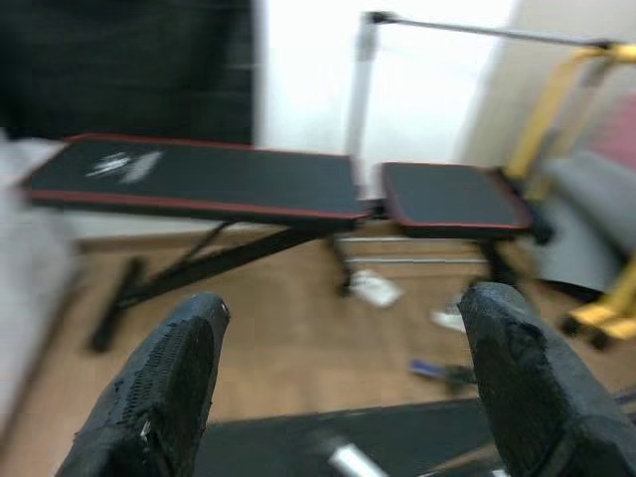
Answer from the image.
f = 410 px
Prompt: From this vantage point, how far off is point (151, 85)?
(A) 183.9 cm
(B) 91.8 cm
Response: B

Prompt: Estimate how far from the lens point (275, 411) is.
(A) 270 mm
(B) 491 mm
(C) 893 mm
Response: C

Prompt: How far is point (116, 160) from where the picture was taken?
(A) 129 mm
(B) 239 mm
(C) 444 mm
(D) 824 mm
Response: D

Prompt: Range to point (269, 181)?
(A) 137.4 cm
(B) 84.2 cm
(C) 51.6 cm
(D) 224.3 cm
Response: B

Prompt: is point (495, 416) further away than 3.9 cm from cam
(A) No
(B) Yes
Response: B

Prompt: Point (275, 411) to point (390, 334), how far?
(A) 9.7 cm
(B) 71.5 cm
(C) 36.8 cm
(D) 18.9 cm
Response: C

